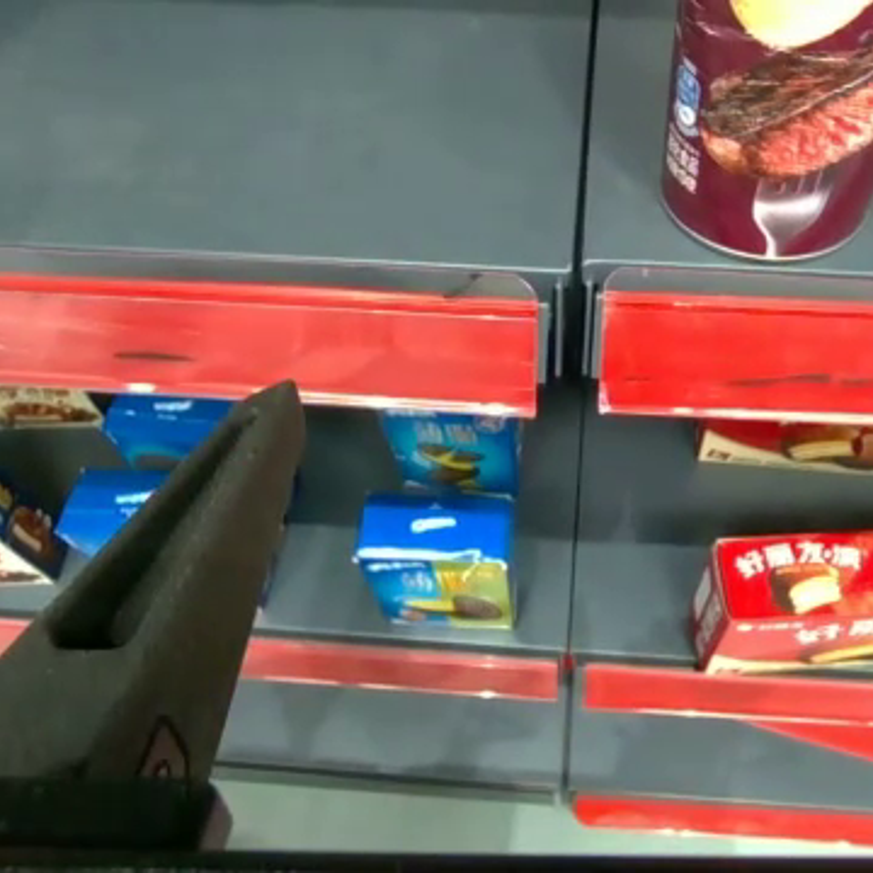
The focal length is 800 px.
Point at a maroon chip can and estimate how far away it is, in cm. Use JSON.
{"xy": [796, 71], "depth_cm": 18.4}
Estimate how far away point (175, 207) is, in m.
0.256
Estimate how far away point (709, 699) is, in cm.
56.4
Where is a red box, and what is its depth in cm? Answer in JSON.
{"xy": [813, 597], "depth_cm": 47.6}
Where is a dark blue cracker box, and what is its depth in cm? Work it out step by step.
Position in the image: (430, 556)
Edges: (357, 561), (508, 561)
Span in pixels = 508 − 357 = 151 px
Physical span ≈ 9.2 cm
Distance = focal length × physical span / span in pixels = 800 × 9.2 / 151 = 48.7 cm
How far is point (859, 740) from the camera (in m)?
0.804
